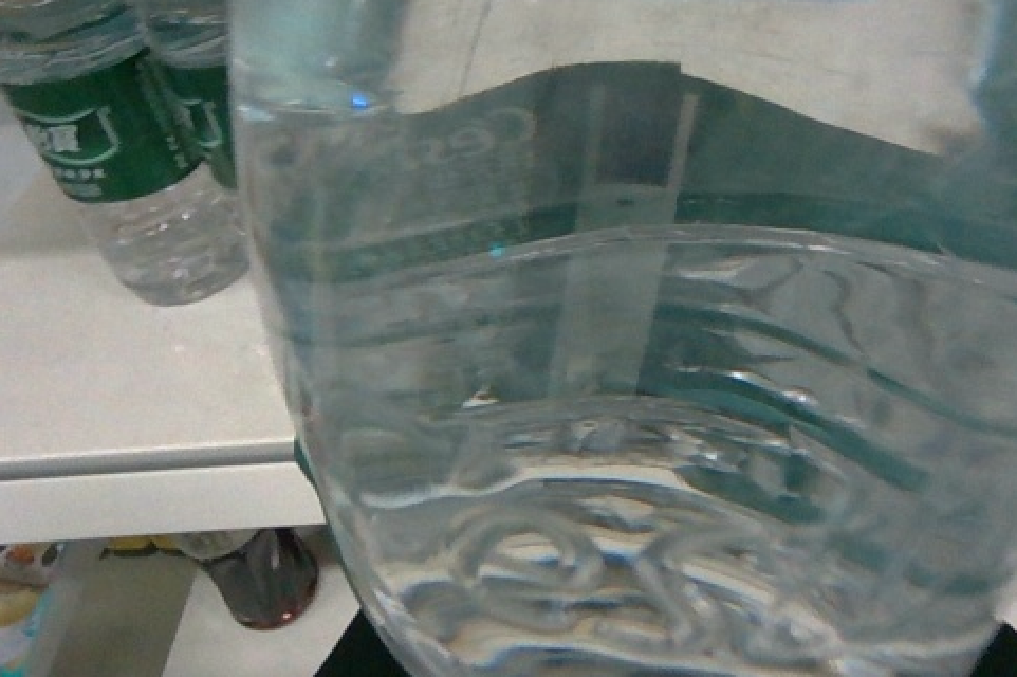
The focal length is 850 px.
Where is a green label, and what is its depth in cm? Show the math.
Pixel: (100, 127)
Endpoints: (76, 79), (136, 196)
Size in pixels = sqrt((136 - 76)^2 + (196 - 79)^2) = 131 px
Physical size: about 5.0 cm
Depth = focal length * physical size / size in pixels = 850 * 5.0 / 131 = 32.4 cm
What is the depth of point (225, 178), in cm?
33.5
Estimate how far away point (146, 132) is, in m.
0.330
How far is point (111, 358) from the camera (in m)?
0.364
